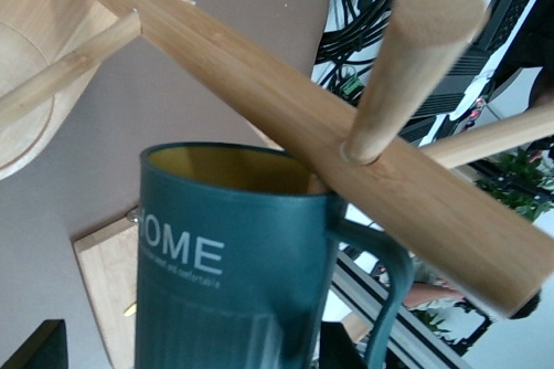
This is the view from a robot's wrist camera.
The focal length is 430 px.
The gap between the jaw tips and the cup at (227, 301) is about 3.5 centimeters.
